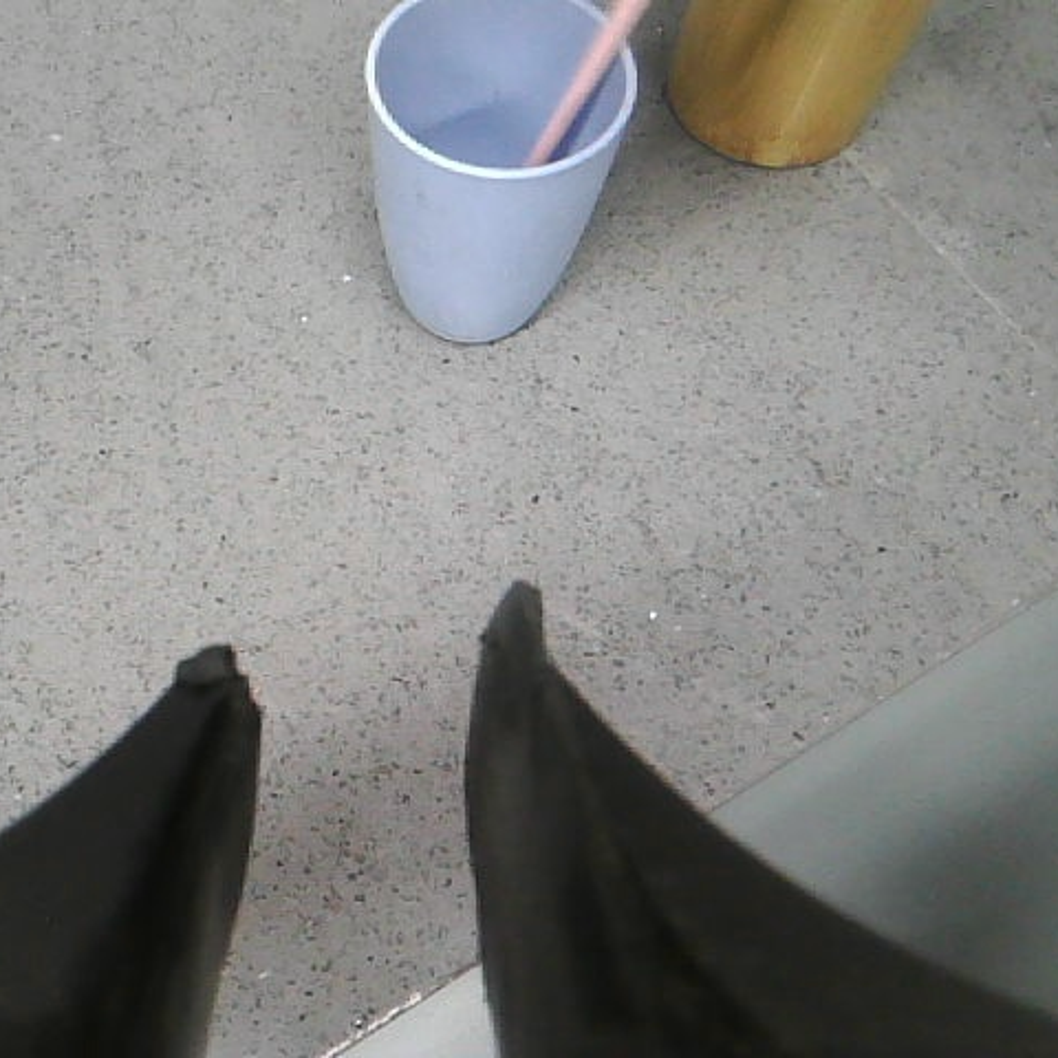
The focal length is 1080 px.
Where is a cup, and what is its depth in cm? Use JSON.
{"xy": [466, 76], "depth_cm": 35.5}
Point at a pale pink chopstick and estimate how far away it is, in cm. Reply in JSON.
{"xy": [574, 98], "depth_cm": 31.7}
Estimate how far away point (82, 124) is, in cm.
44.3
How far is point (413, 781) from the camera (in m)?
0.33
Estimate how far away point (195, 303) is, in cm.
40.5
